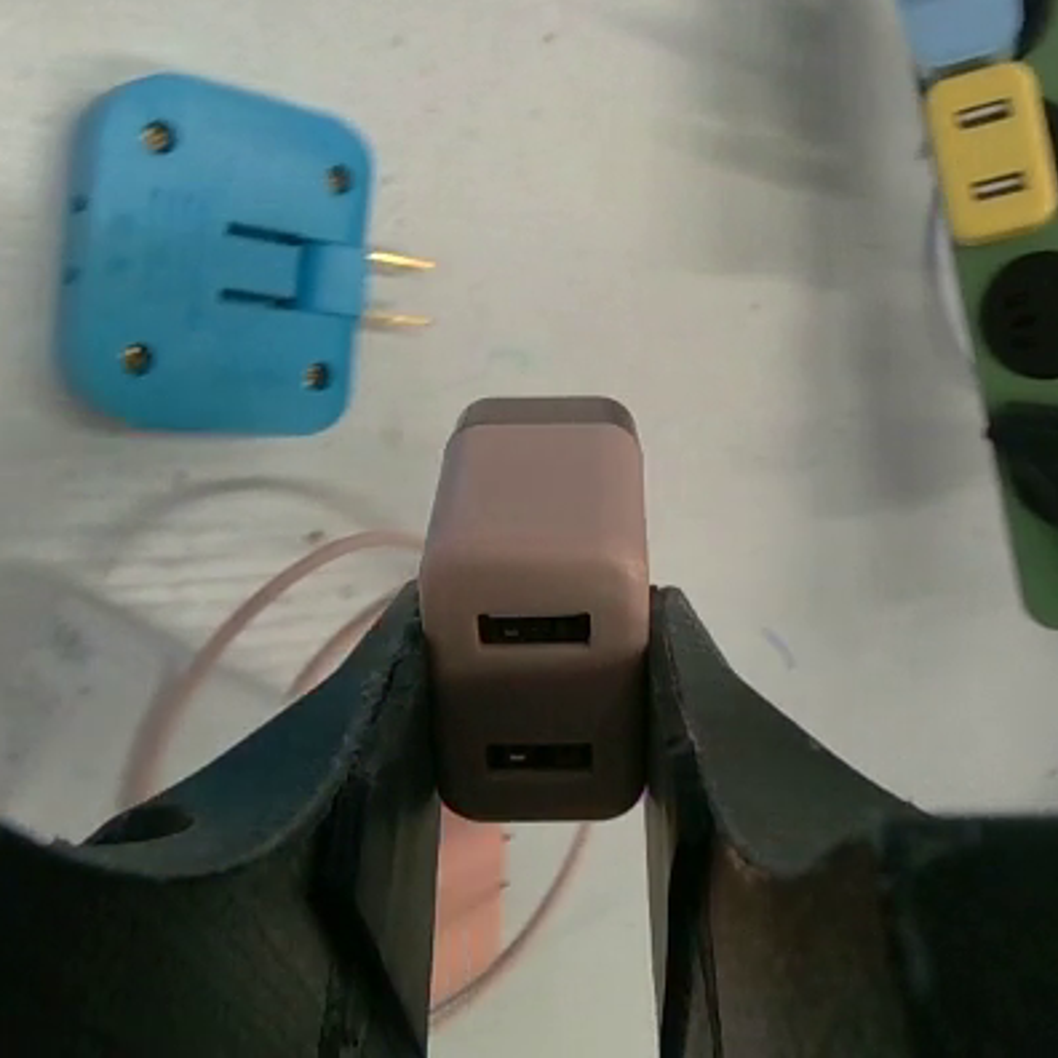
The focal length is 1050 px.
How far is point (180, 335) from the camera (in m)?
0.189
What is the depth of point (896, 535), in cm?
39.6
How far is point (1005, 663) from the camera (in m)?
0.474
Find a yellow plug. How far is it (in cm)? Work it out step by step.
Position in the image: (989, 137)
Endpoints: (976, 71), (1011, 236)
Apparent span = sqrt((1011 - 976)**2 + (236 - 71)**2) = 169 px
Real span ~ 4.2 cm
Distance from the camera = focal length * real span / apparent span = 1050 * 4.2 / 169 = 26.1 cm
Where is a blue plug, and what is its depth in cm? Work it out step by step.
Position in the image: (217, 201)
Endpoints: (202, 430), (229, 89)
Apparent span = sqrt((229 - 202)**2 + (430 - 89)**2) = 342 px
Real span ~ 6.3 cm
Distance from the camera = focal length * real span / apparent span = 1050 * 6.3 / 342 = 19.3 cm
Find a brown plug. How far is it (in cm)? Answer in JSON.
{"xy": [533, 578], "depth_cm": 11.2}
